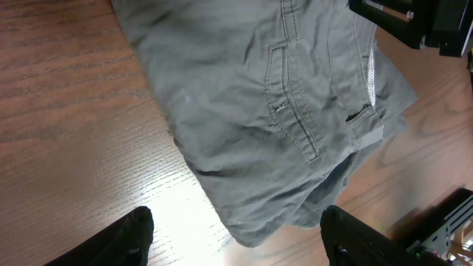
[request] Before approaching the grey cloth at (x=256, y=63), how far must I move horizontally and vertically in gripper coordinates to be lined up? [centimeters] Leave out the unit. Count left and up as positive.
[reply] -2.0, 2.7
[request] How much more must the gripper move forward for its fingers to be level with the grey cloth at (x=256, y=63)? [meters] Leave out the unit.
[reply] 0.191
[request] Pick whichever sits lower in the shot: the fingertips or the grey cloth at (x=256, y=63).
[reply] the fingertips
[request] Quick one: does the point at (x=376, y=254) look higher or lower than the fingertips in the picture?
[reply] lower
